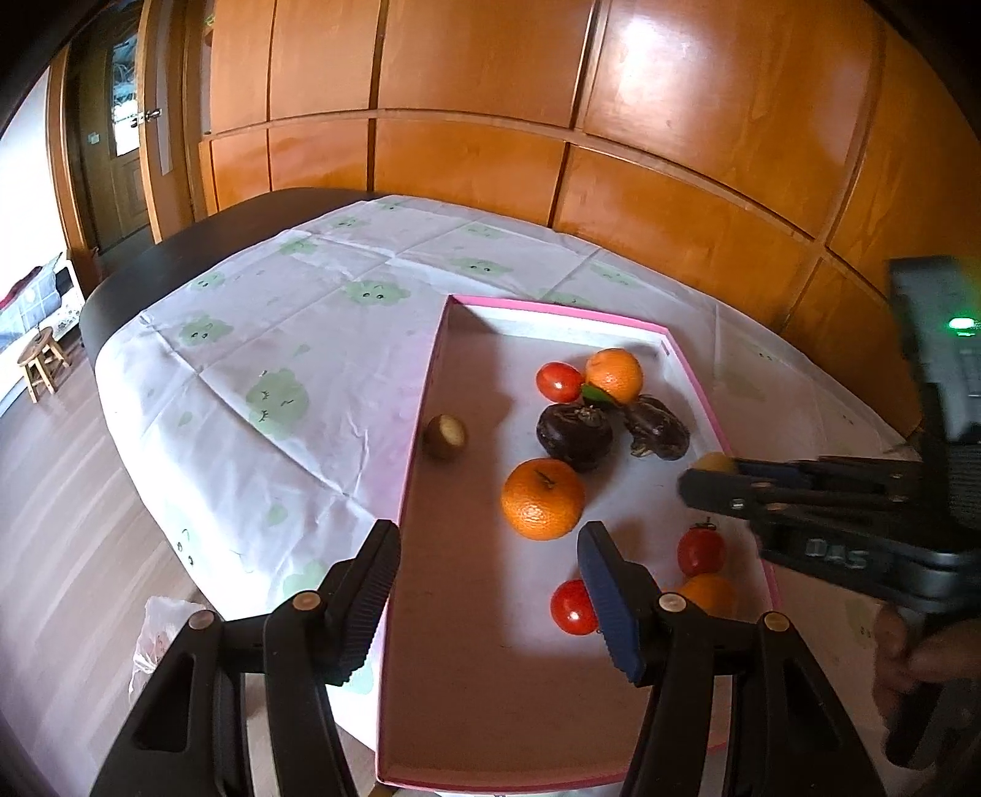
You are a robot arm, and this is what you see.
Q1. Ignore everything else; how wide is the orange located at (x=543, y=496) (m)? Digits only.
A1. 0.037

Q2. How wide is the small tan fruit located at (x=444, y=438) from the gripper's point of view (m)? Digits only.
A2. 0.023

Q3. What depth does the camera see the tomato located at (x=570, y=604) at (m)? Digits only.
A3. 0.139

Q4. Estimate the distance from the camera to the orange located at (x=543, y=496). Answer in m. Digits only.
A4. 0.159

